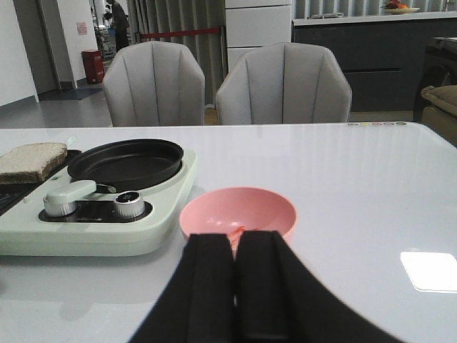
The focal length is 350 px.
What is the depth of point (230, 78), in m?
1.30
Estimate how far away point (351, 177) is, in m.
0.60
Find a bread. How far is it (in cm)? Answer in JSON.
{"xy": [29, 163], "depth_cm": 52.7}
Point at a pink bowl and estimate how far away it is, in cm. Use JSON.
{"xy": [219, 211], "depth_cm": 44.2}
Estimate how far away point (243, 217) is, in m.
0.45
